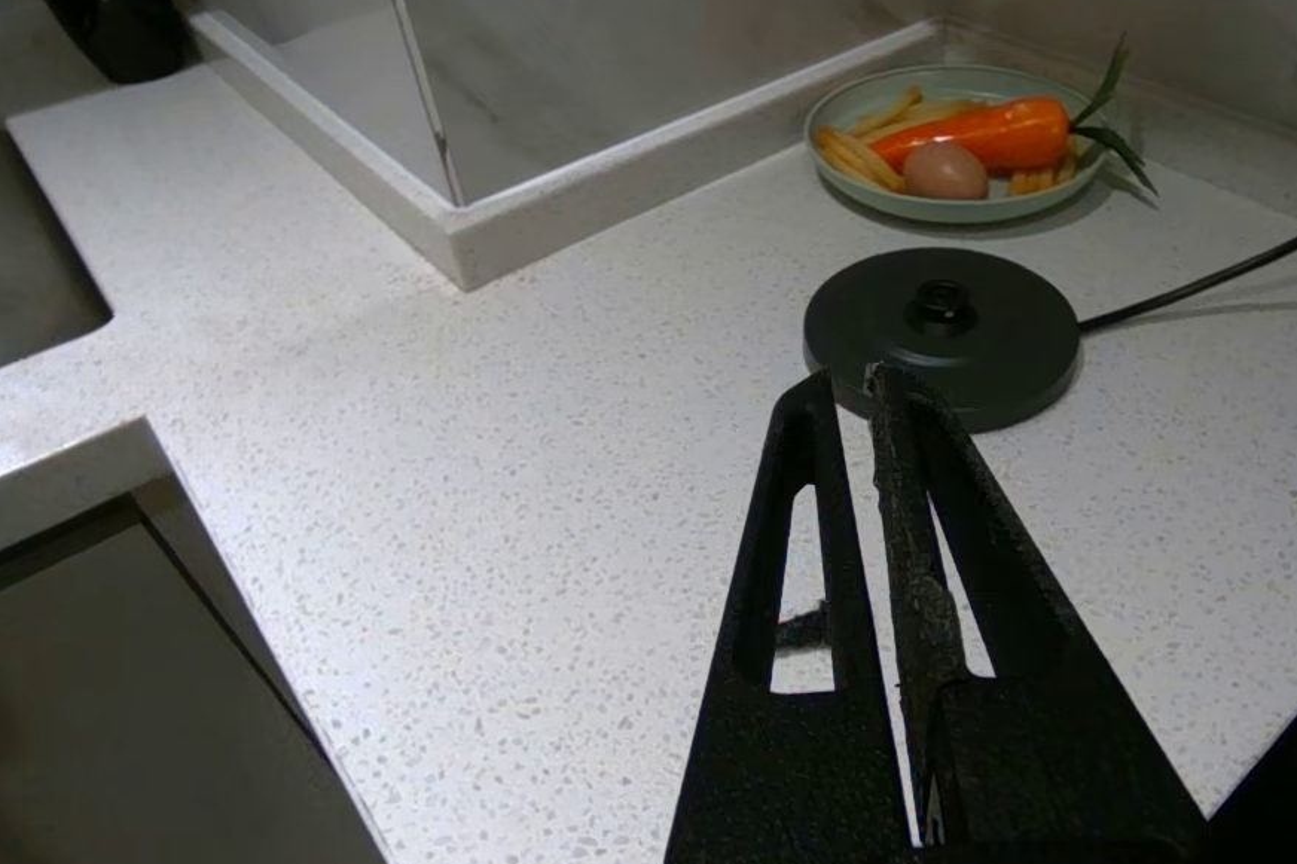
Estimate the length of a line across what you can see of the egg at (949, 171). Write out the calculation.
True size ≈ 4.9 cm
Edge pixels: (903, 171), (986, 171)
Apparent size = 986 − 903 = 83 px
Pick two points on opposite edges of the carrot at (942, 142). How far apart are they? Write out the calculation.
True size ≈ 11.6 cm
Edge pixels: (875, 150), (1068, 129)
Apparent size = √((1068 − 875)² + (150 − 129)²) = 194 px
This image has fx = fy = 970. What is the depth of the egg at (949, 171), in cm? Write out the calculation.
Depth = focal length × true size / apparent size = 970 × 4.9 / 83 = 57.3 cm
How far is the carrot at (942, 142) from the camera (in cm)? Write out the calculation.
Depth = focal length × true size / apparent size = 970 × 11.6 / 194 = 58.0 cm
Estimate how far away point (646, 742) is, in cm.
34.6
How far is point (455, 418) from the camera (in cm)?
47.8
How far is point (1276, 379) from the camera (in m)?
0.465
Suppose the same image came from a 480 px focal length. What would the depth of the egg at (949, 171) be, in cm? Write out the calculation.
Depth = focal length × true size / apparent size = 480 × 4.9 / 83 = 28.3 cm
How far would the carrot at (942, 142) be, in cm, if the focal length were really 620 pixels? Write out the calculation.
Depth = focal length × true size / apparent size = 620 × 11.6 / 194 = 37.1 cm
